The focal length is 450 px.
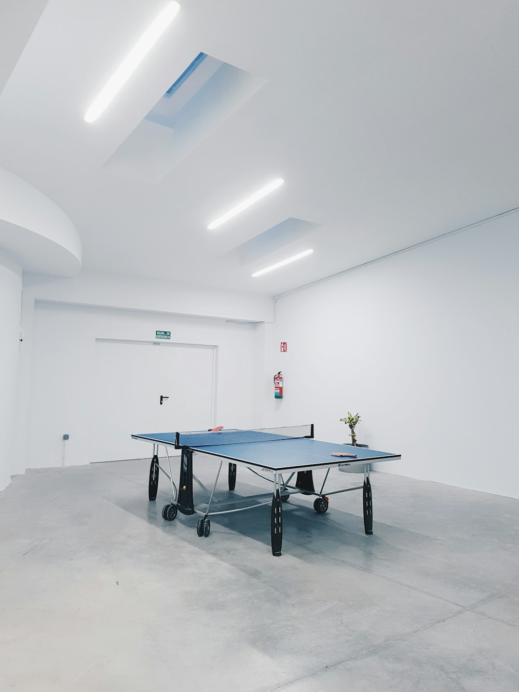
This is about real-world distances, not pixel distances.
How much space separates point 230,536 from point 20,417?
4749mm

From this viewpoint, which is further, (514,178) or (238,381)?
(238,381)

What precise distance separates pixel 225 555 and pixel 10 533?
2053mm

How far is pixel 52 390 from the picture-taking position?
25.4 feet

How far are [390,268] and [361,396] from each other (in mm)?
2236

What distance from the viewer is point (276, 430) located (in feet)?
19.3

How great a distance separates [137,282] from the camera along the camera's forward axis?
28.1 ft

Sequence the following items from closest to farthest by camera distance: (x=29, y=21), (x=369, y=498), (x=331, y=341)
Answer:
(x=29, y=21) → (x=369, y=498) → (x=331, y=341)

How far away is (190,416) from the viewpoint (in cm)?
950

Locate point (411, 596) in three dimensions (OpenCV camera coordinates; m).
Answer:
(0.97, 1.60, 2.86)

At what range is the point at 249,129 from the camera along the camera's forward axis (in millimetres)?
3869

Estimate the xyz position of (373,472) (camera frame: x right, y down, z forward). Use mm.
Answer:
(1857, 2055, 7246)

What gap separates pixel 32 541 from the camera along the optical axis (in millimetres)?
3857

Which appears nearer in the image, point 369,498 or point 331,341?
point 369,498

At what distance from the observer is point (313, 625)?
2479mm

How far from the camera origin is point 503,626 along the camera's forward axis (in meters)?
2.50

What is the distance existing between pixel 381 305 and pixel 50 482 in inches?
227

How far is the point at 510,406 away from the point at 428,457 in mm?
1452

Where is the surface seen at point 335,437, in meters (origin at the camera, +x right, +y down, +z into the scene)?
(1.41, 1.69, 8.27)

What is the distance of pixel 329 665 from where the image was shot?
2.11m

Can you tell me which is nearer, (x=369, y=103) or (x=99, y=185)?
(x=369, y=103)

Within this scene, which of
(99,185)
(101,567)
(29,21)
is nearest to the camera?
(29,21)

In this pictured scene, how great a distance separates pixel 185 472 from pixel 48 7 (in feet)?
12.2
